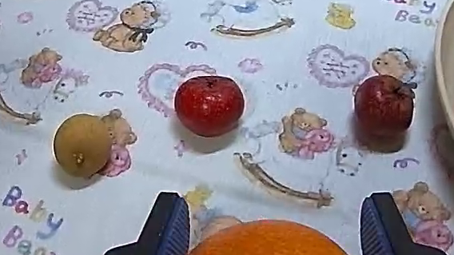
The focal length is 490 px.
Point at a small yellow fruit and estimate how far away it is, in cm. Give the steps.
Pixel: (81, 143)
Edges: (82, 113), (82, 177)
Size in pixels = 177 − 113 = 64 px
Real size ≈ 2.5 cm
Distance = focal length × real size ÷ size in pixels = 490 × 2.5 ÷ 64 = 19.1 cm
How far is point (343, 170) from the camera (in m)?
0.193
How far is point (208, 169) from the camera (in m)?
0.192
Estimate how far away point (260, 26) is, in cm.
24.4
